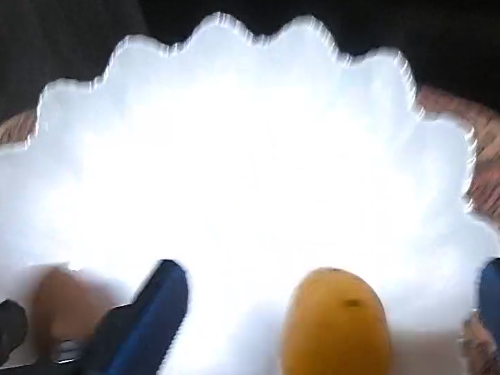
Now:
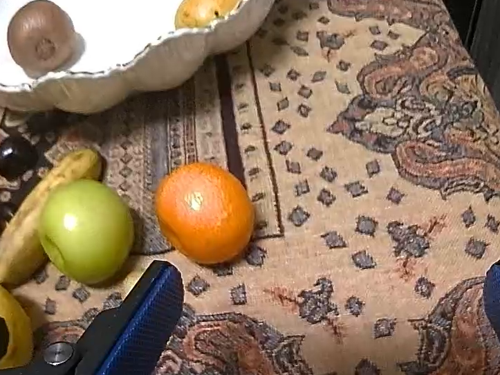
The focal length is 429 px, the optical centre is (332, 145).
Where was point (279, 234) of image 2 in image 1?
out of view
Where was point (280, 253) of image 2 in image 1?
out of view
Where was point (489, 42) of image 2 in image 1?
out of view
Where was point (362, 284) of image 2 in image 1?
out of view
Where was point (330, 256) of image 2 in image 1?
out of view
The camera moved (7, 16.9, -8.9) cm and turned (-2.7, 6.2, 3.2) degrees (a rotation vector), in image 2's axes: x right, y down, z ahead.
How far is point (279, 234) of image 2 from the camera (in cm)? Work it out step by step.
Match in image 1: out of view, so can't triangulate
Depth ≈ 20.0 cm
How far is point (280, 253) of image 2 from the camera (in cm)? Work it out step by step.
Match in image 1: out of view, so can't triangulate
Depth ≈ 19.4 cm
